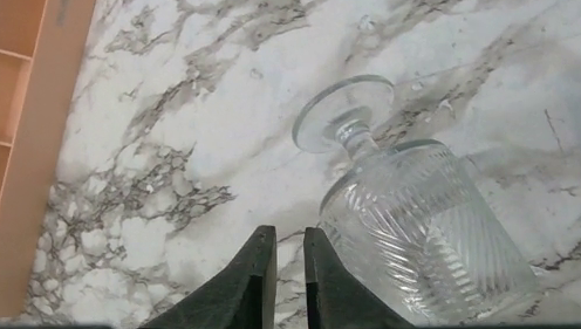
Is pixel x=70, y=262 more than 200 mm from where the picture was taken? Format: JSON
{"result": true}
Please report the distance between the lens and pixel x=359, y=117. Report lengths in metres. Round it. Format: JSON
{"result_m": 0.23}
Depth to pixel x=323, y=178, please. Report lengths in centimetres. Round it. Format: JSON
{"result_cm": 30}
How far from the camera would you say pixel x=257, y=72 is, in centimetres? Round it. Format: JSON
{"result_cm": 34}
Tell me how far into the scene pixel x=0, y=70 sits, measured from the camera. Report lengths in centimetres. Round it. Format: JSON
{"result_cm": 50}
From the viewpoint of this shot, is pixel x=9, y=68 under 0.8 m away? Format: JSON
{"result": true}
